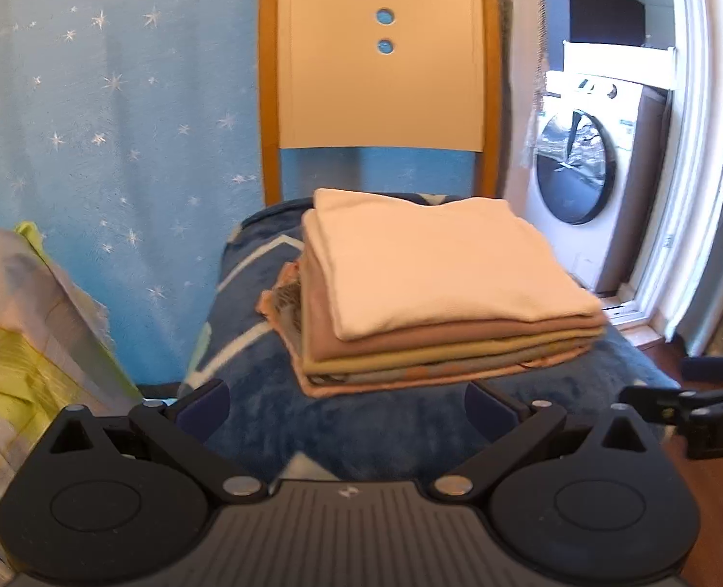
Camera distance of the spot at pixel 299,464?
7.6 inches

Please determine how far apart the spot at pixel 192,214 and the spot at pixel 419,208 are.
13.6 inches

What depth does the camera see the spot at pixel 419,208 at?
12.7 inches

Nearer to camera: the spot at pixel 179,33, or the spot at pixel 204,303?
the spot at pixel 179,33

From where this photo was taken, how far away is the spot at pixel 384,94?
17.1 inches

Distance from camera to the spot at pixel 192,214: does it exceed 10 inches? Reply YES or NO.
YES

